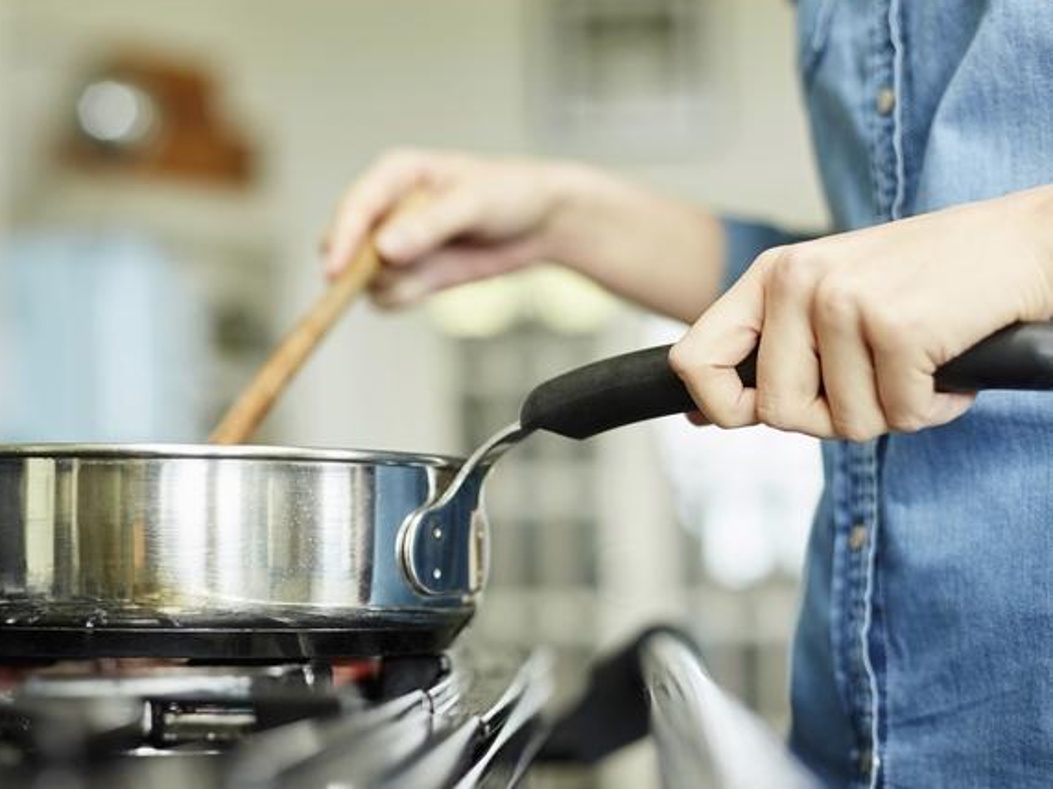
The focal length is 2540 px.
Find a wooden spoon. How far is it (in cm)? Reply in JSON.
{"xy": [303, 340], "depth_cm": 123.2}
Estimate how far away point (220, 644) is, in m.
0.984
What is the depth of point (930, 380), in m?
0.905
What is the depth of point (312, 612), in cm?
98.4
